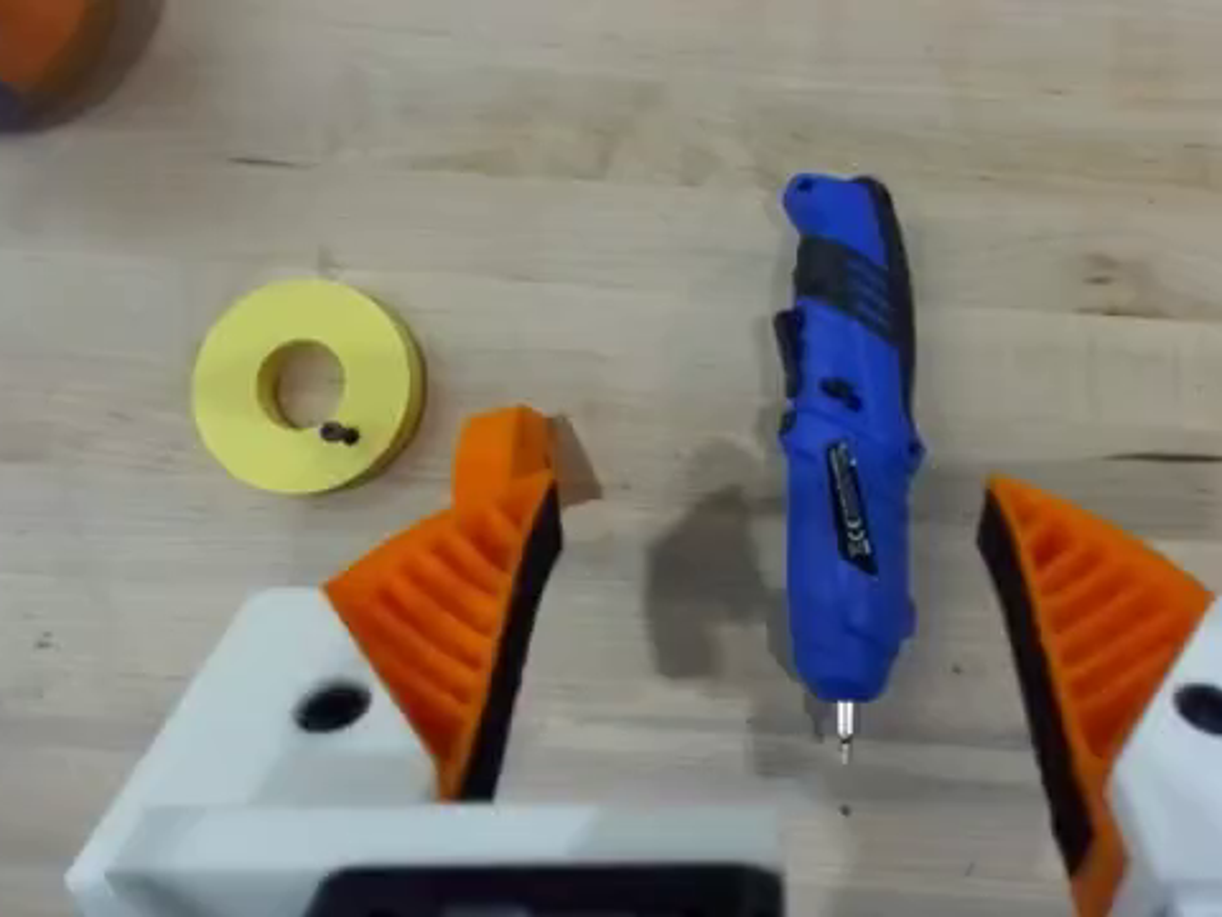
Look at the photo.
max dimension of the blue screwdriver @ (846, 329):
20 centimetres
